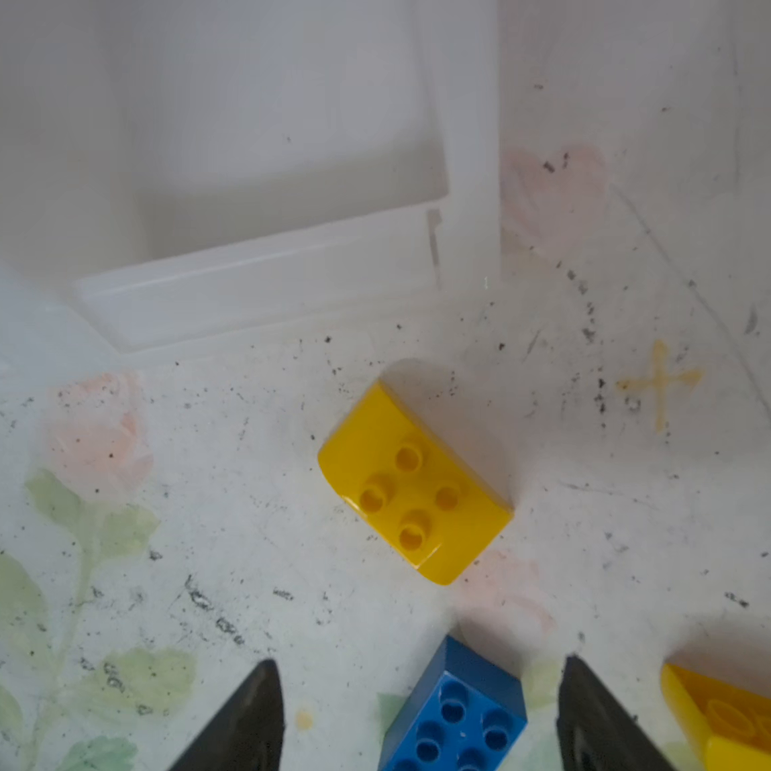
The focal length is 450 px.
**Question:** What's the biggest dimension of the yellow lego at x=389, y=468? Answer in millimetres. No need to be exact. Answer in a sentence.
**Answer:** At its longest, the yellow lego at x=389, y=468 measures roughly 58 mm.

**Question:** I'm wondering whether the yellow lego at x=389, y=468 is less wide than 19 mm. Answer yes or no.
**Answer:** No.

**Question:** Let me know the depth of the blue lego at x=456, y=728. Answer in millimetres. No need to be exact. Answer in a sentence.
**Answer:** Seen from the camera, the blue lego at x=456, y=728 lies at a depth of 146 mm.

